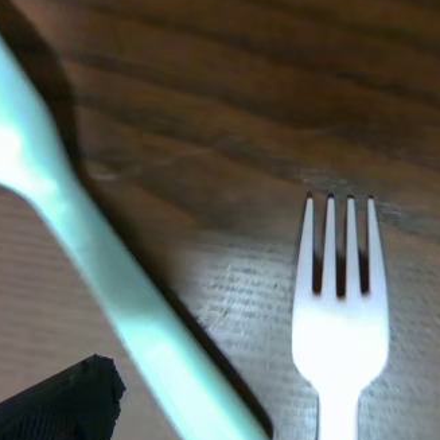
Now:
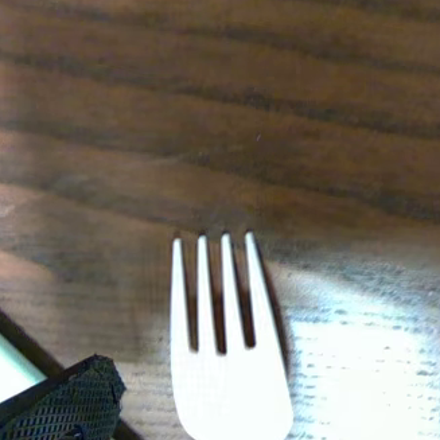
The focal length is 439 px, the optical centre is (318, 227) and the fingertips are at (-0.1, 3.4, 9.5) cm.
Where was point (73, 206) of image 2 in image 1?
[227, 163]
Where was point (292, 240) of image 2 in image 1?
[404, 208]
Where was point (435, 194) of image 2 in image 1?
out of view
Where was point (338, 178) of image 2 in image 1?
out of view
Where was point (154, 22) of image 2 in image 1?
[326, 17]
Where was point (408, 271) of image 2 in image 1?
out of view
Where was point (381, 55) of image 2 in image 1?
out of view
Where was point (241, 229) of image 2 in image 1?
[364, 195]
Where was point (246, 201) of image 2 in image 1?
[373, 172]
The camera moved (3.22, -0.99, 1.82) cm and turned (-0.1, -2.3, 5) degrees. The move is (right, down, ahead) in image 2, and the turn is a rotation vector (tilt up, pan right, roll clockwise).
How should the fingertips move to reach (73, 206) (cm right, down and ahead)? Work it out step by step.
Match in image 1: (227, 163)
Lens distortion: small
Without the rotation = (227, 163) rotated by (0.1, 2.3, -5) degrees = (240, 170)
Shift in x = 240 - 73 = 167 px
Pixels from centre = 240 - 318 = -78 px
Depth = (focal length * move right - pixels from centre * move ahead) / shift = (439 * 3.22 - (-78) * 1.82) / 167 = (1413.58 - (-141.96)) / 167 = 1555.54 / 167 = 9.3 cm
Right of the camera = (x - centre x) * depth / focal length = (73 - 318) * 9.3 / 439 = -5.2 cm
Down from the camera = (y - centre y) * depth / focal length = (206 - 227) * 9.3 / 439 = -0.4 cm
From the fingertips = (right, down, depth) - fingertips = (-5.2, -0.4, 9.3) - (-0.1, 3.4, 9.5) = (-5.1, -3.8, -0.2) cm
Would closing now pinch that exact spot? no
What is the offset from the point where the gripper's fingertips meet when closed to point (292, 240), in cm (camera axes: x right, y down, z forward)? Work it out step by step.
Match in image 1: (404, 208)
Lens distortion: small
Without the rotation = (404, 208) rotated by (0.1, 2.3, -5) degrees = (420, 199)
Shift in x = 420 - 292 = 128 px
Pixels from centre = 420 - 318 = 102 px
Depth = (focal length * move right - pixels from centre * move ahead) / shift = (439 * 3.22 - 102 * 1.82) / 128 = (1413.58 - 185.64) / 128 = 1227.94 / 128 = 9.6 cm
Right of the camera = (x - centre x) * depth / focal length = (292 - 318) * 9.6 / 439 = -0.6 cm
Down from the camera = (y - centre y) * depth / focal length = (240 - 227) * 9.6 / 439 = 0.3 cm
From the fingertips = (right, down, depth) - fingertips = (-0.6, 0.3, 9.6) - (-0.1, 3.4, 9.5) = (-0.5, -3.1, 0.1) cm
Would closing now pinch that exact spot? no
